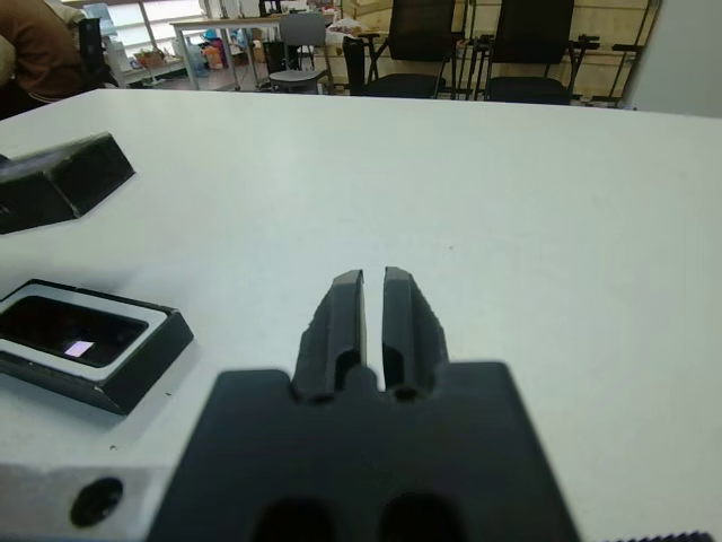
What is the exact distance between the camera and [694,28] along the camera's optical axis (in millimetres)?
1659

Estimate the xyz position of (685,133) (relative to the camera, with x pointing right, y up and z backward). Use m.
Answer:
(0.407, 0.203, -0.424)

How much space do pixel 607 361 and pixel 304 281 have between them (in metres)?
0.174

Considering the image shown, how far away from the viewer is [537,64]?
208.5cm

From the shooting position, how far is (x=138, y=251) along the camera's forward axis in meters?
0.252

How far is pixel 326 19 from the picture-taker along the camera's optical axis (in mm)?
2381

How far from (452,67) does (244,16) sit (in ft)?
7.437

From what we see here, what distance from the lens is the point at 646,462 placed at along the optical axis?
0.422 ft

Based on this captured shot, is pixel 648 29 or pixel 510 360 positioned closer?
pixel 510 360

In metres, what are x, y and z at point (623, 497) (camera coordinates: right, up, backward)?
(0.092, -0.076, -0.120)

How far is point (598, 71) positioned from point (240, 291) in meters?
2.737

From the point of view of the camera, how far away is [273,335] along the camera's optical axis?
0.183 m

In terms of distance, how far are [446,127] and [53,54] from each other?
224.9cm

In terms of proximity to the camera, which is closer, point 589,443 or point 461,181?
point 589,443

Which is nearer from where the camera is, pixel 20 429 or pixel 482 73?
pixel 20 429

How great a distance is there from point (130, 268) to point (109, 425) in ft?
0.418

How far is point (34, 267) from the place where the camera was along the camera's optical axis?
9.46 inches

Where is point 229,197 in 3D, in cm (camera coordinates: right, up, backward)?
(-13.6, 8.8, -31.8)

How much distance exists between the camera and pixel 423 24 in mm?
2121

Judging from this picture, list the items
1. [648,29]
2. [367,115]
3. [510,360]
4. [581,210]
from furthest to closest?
1. [648,29]
2. [367,115]
3. [581,210]
4. [510,360]

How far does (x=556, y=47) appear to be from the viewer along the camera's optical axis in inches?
77.54

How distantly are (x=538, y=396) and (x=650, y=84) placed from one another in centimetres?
271.2

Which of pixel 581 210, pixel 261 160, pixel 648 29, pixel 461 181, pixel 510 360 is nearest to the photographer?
pixel 510 360
